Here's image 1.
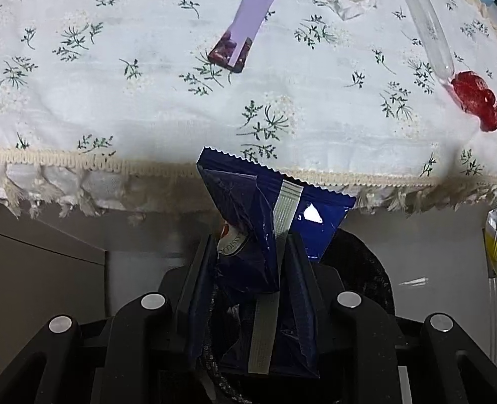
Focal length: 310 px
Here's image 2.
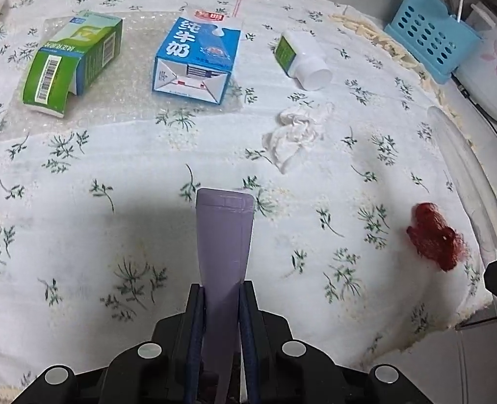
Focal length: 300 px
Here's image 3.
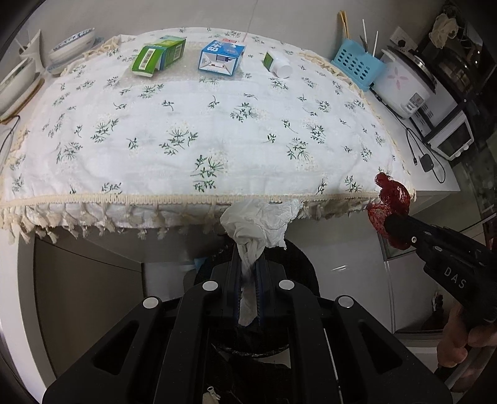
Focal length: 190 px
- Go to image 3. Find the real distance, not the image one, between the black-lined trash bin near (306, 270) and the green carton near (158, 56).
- 52.2 centimeters
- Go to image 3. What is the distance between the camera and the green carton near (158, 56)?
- 21.5 centimeters
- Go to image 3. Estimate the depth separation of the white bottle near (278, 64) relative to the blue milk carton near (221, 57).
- 5.4 centimeters
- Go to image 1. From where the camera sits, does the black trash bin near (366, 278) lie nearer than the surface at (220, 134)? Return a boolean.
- false
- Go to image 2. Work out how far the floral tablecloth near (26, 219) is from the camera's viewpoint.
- 17.9 centimeters
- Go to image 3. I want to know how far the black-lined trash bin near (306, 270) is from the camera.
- 41.3 centimeters
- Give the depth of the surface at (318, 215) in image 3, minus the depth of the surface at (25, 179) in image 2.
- 7.5 centimeters
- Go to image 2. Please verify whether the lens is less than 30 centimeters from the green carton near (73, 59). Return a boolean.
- true
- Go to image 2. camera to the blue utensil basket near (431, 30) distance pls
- 40.7 centimeters
